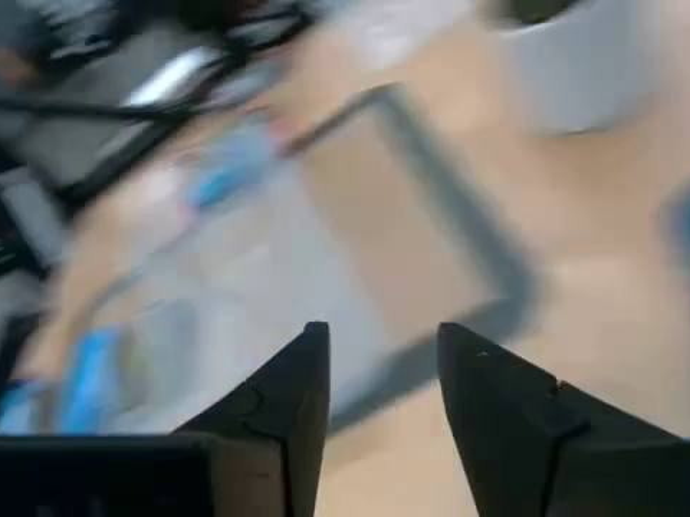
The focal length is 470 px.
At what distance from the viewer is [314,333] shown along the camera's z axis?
98mm

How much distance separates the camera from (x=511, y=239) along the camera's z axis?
25.7 centimetres

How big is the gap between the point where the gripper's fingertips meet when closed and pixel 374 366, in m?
0.155

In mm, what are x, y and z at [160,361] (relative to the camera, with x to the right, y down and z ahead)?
(-153, 85, 384)

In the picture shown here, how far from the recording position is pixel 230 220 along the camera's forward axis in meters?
0.452

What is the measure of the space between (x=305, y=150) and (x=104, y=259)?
31.2 centimetres

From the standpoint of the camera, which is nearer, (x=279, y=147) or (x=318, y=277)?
(x=318, y=277)

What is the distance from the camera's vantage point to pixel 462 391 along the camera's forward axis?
8.7cm

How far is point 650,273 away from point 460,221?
0.107 m

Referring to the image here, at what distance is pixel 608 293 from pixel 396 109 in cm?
25.2

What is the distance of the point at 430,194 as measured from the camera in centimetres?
31.5

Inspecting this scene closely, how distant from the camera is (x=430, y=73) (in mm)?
405

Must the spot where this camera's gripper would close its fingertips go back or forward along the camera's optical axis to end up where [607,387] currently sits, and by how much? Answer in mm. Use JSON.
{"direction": "forward", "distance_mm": 78}

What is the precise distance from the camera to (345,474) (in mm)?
229

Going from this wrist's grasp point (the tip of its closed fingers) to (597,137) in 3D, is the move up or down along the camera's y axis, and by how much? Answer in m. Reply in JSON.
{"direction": "up", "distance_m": 0.088}

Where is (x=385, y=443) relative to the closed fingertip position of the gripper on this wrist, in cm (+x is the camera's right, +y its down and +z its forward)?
(1.1, 7.1, 11.9)

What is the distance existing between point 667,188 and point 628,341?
0.082m

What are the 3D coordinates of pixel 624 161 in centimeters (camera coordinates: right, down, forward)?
(14.6, -5.1, 24.5)

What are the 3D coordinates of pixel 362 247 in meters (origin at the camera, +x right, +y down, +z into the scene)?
(0.012, -0.007, 0.322)

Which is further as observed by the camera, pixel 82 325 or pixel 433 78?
pixel 82 325

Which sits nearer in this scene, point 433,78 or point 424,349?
point 424,349

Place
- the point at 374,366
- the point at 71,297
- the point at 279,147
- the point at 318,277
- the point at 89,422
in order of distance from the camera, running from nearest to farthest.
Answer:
1. the point at 374,366
2. the point at 318,277
3. the point at 89,422
4. the point at 279,147
5. the point at 71,297

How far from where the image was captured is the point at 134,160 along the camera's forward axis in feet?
2.379

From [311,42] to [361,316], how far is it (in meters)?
0.458

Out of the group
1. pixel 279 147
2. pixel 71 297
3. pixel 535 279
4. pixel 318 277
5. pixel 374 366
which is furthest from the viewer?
pixel 71 297

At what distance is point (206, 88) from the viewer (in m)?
0.689

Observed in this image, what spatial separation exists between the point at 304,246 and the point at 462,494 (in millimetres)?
216
